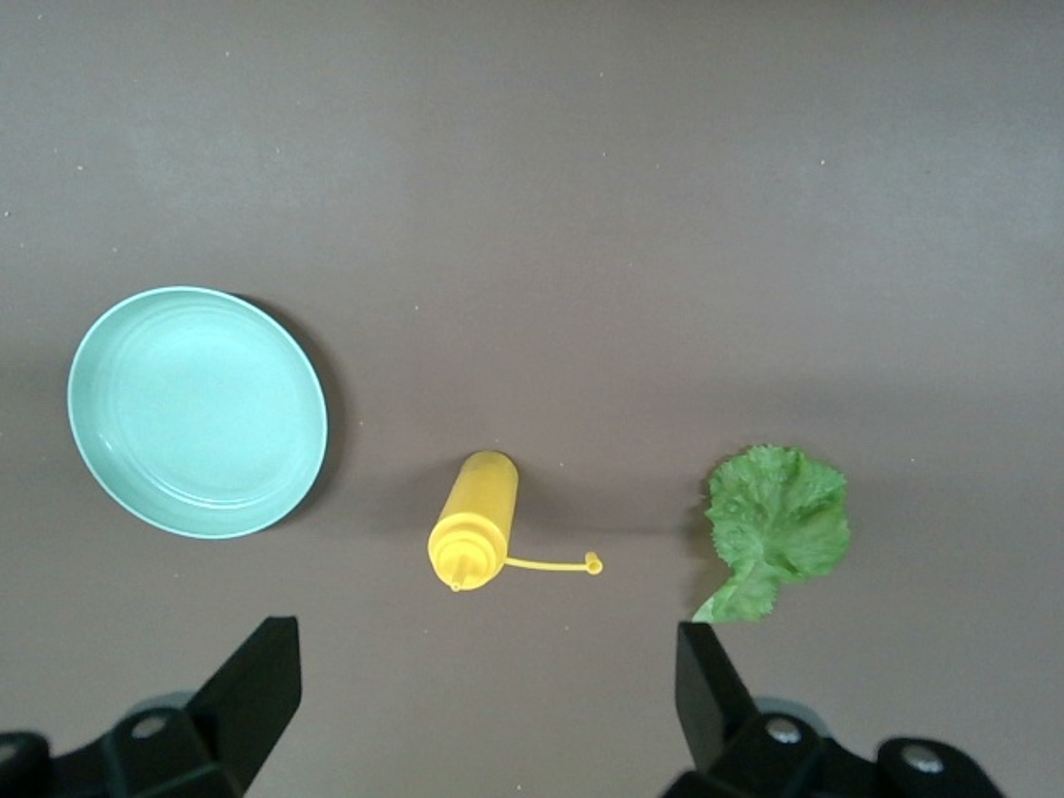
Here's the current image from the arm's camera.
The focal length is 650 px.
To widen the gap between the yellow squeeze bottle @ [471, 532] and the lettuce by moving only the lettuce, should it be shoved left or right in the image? right
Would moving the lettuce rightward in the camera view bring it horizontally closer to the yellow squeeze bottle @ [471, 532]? no
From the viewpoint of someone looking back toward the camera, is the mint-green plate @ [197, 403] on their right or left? right
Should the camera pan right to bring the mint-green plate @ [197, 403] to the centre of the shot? no
